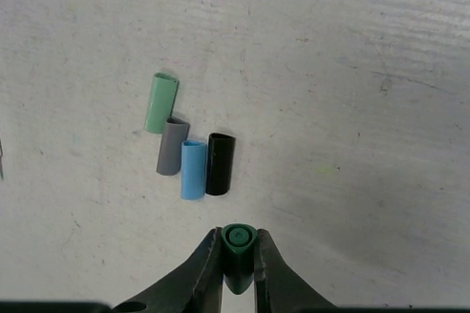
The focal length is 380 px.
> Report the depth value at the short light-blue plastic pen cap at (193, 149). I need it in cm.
19.1 cm
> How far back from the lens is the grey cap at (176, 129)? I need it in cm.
19.3 cm
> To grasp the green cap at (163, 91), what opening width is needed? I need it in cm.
1.2 cm
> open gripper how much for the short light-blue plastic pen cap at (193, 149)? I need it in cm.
1.2 cm
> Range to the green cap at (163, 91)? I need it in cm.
19.0 cm
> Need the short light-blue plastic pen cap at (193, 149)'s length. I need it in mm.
32 mm
